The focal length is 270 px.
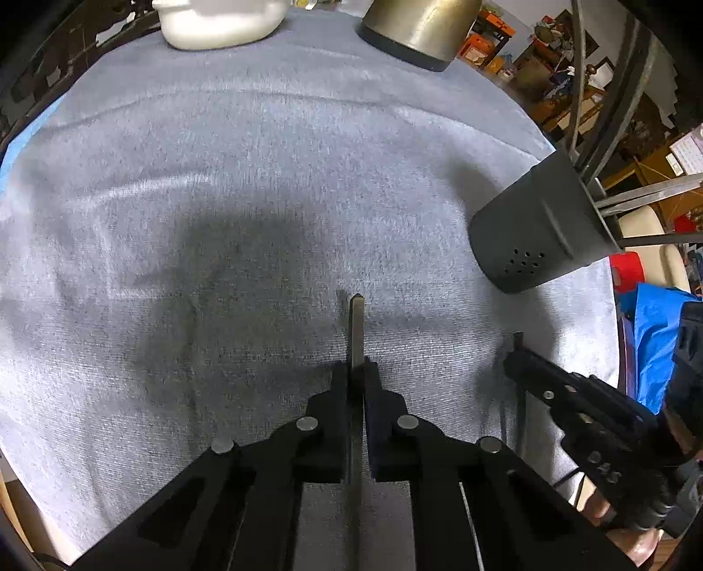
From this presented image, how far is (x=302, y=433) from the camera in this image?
7.7cm

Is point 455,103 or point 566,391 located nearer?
point 566,391

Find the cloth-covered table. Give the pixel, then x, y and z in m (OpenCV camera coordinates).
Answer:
[220,175], at (-0.080, -0.078, 0.140)

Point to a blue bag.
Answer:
(655, 325)

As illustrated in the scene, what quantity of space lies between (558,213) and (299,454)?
0.177 meters

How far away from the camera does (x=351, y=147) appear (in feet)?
0.584

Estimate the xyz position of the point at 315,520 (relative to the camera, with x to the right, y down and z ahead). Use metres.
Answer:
(-0.019, 0.117, 0.109)

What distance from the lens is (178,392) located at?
106mm

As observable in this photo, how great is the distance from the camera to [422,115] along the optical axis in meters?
0.224

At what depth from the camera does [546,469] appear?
0.171 m

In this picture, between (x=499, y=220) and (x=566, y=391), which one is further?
(x=499, y=220)

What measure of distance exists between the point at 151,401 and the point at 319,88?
0.270 m

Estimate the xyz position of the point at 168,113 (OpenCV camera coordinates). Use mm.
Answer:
(-144, -149, 138)

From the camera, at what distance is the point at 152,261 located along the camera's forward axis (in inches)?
4.55

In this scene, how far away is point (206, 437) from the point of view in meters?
0.105

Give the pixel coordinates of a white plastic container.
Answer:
[220,22]

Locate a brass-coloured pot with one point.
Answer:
[417,25]

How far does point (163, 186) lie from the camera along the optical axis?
0.126m

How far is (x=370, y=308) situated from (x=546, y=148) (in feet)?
1.737

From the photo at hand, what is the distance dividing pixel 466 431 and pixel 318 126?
242mm

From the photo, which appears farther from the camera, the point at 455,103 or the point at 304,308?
the point at 455,103

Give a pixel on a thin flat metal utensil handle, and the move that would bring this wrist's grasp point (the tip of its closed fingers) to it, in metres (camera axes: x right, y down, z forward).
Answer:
(355, 325), offset (0.003, -0.023, 0.008)
